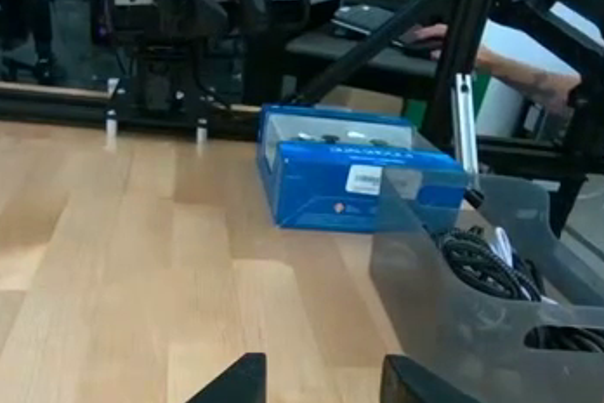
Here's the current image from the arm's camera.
[request] What is the current distance between the fingertips and the tray at (497, 303), in m? A rough figure will do.
[reply] ~0.21 m
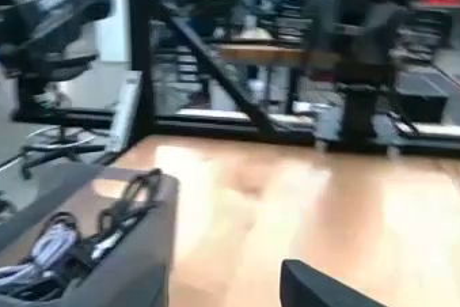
[request] What is the current distance between the fingertips and the tray at (63, 239), in m? A rough figure will do.
[reply] ~0.29 m
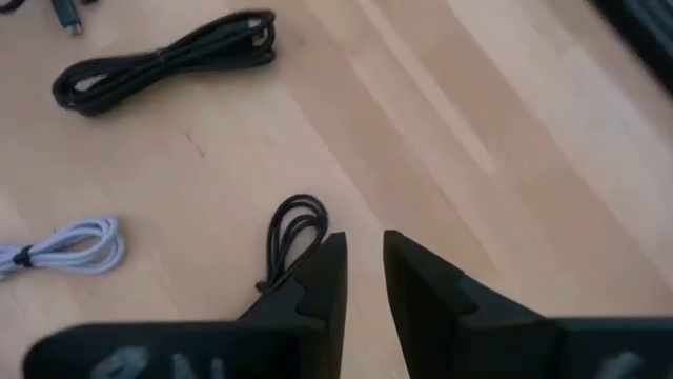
[request] What is the current distance between the fingertips and the small black coil at (294, 237), in m? A rough figure will do.
[reply] ~0.12 m
